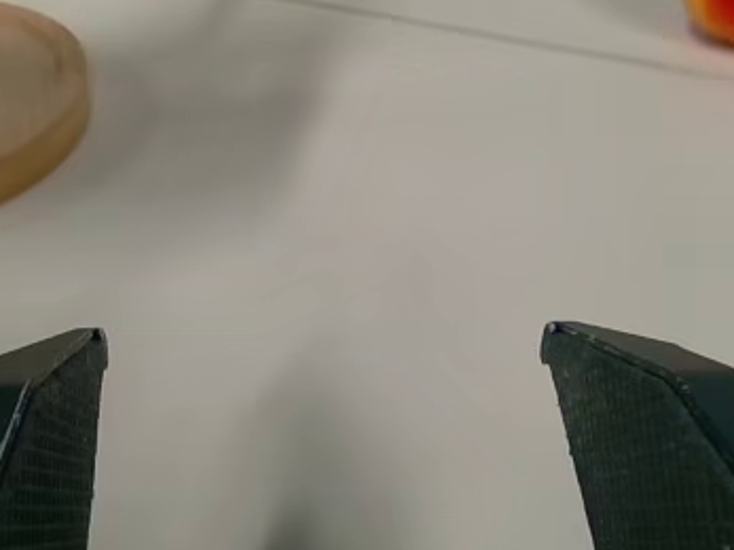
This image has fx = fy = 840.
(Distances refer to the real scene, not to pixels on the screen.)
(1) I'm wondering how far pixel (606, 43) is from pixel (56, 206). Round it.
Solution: ~8 in
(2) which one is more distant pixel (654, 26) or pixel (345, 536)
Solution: pixel (654, 26)
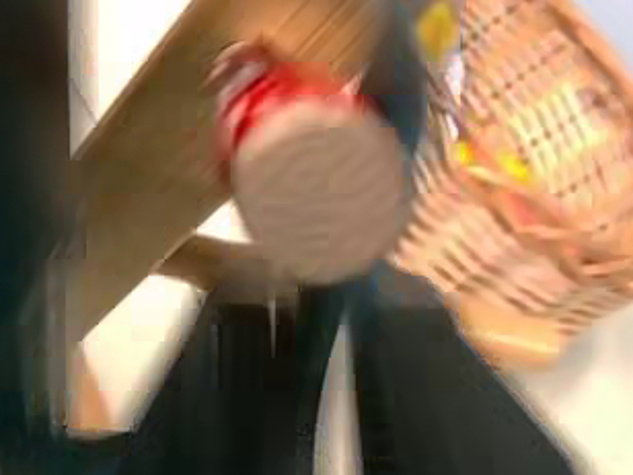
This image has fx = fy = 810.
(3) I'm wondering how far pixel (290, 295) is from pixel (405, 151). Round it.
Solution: ~1 in
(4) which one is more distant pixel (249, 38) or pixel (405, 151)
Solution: pixel (249, 38)
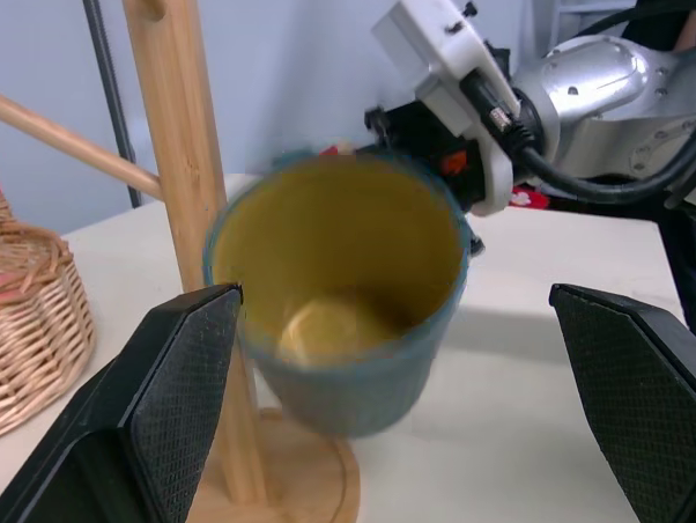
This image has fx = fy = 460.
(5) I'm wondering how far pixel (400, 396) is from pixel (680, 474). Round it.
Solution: ~5 in
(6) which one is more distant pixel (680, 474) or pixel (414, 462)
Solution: pixel (414, 462)
